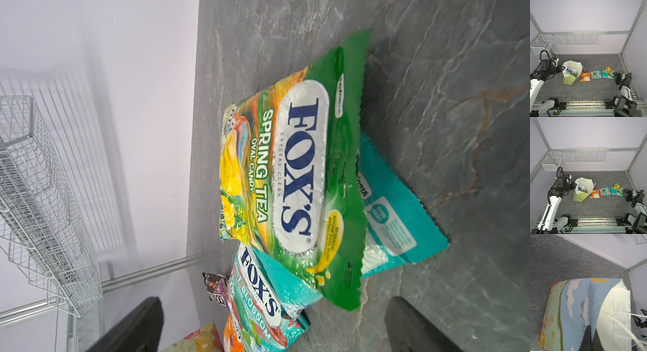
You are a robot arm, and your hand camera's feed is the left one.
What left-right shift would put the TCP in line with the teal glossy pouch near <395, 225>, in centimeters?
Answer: right: 6.7
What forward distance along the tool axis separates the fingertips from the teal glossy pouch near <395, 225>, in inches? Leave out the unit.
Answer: 1.8
